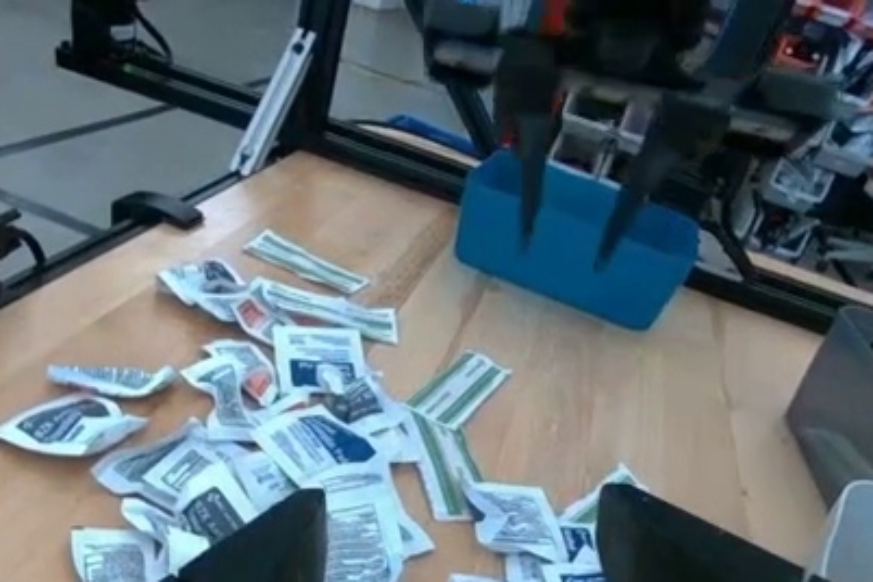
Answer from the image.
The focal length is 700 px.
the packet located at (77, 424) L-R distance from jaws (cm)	left: 15.5
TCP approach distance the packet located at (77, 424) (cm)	19.5
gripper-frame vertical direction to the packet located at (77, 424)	down
